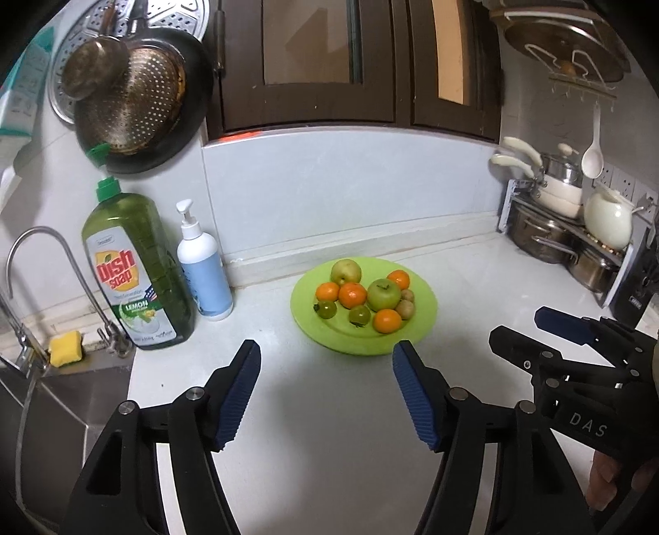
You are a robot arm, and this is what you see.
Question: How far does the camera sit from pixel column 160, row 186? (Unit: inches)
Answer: 11.8 inches

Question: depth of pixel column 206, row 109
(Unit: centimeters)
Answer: 25.9 centimeters

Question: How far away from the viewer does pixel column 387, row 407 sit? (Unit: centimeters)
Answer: 24.5 centimeters

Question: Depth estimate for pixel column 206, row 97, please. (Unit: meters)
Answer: 0.246 meters

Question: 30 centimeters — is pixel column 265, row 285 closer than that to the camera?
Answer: no

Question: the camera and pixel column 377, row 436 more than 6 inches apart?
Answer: yes

